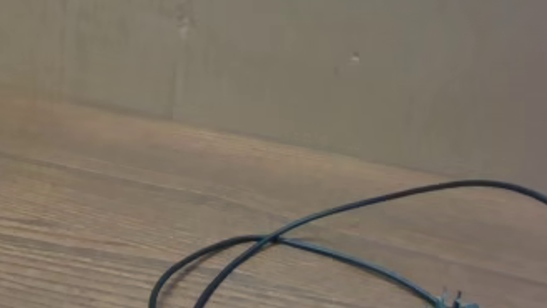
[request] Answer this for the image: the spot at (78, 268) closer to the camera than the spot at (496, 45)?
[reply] Yep
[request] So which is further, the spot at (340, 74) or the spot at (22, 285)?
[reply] The spot at (340, 74)
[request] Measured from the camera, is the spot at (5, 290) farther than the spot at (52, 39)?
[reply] Nope
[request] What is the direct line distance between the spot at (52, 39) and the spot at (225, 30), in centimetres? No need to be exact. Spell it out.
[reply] Twenty-two centimetres
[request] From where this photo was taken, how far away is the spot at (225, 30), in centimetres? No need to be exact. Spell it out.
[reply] Sixty-one centimetres
